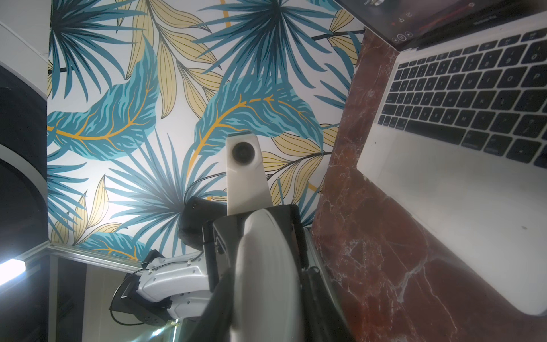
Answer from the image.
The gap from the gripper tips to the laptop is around 25cm.
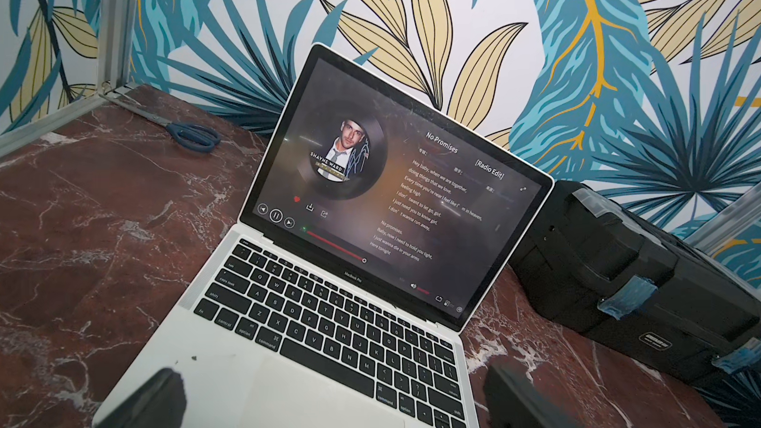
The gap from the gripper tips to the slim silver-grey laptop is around 22cm.
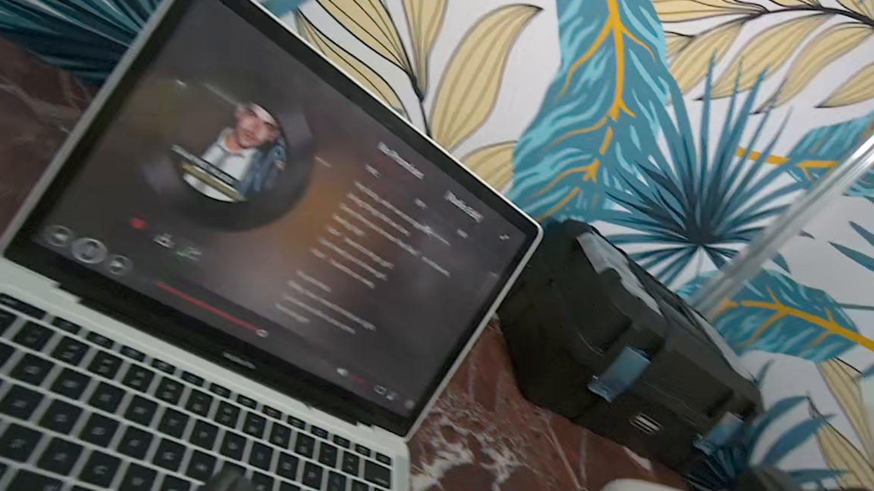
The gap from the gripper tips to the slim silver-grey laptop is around 31cm.
